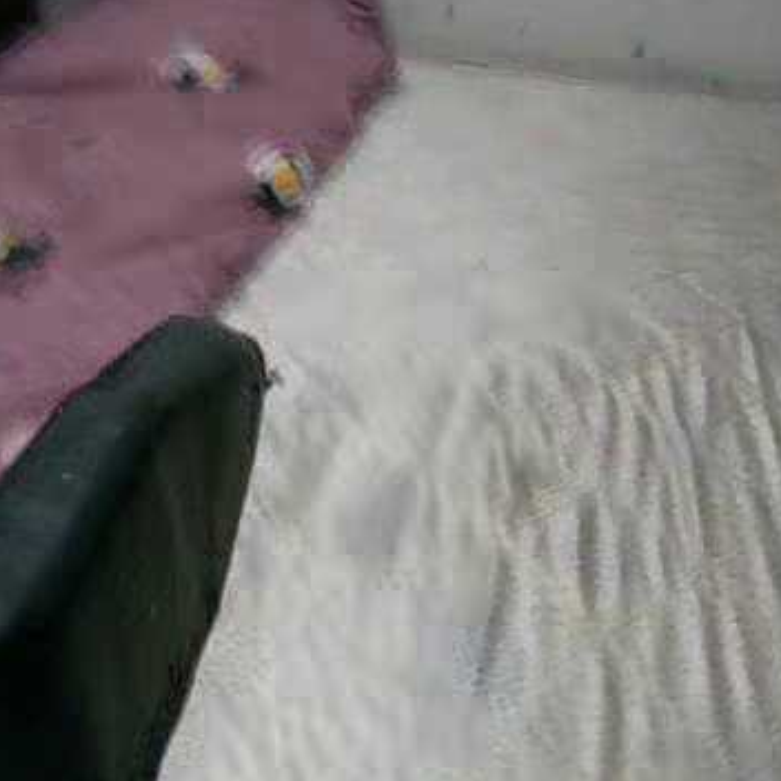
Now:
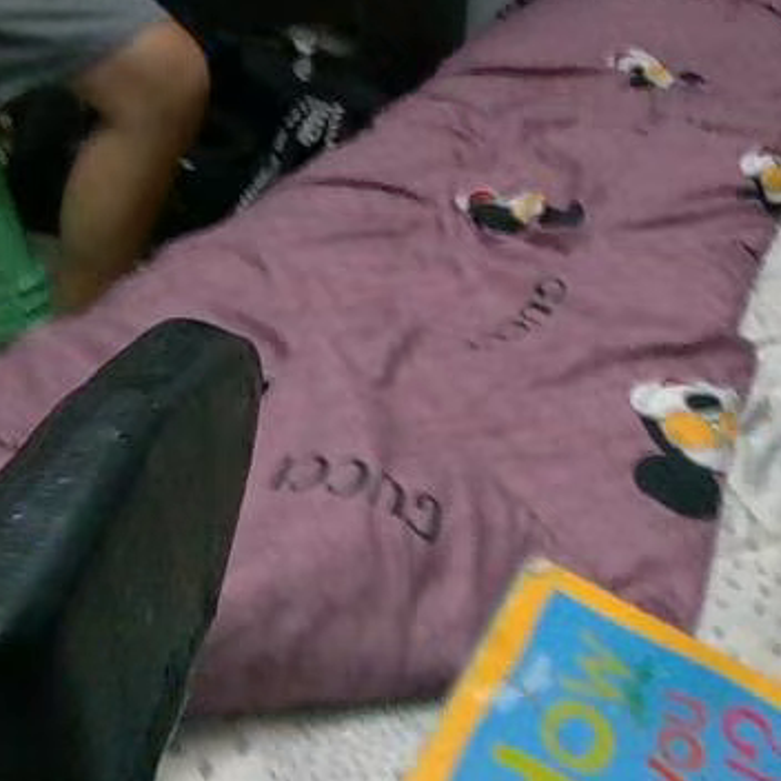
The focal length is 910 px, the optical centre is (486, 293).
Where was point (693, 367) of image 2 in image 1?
hidden
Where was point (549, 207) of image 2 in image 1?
[13, 247]
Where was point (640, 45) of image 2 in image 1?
[193, 43]
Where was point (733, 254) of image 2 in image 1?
[208, 275]
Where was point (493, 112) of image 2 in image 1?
[2, 137]
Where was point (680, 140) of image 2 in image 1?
[197, 149]
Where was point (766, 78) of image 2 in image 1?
[319, 66]
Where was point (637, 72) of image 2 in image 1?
[185, 73]
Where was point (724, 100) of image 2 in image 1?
[271, 95]
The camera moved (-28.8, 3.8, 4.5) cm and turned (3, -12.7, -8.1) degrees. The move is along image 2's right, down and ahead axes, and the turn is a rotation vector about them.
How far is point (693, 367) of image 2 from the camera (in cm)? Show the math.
In image 1: hidden, so can't triangulate
Depth by eye ≈ 65.6 cm
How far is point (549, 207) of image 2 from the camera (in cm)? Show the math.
In image 1: (13, 247)
Lens distortion: small
Corrected for the turn = (13, 247) rotated by (-3, 12.7, 8.1) degrees = (253, 249)
Shift in x = 253 - 549 = -296 px
Pixels from centre = 253 - 486 = -233 px
Depth = (focal length · move right - pixels from centre · move ahead) / shift = (910 · (-28.8) - (-233) · 4.5) / (-296) = (-26208 - (-1048.5)) / (-296) = -25159.5 / (-296) = 85.0 cm
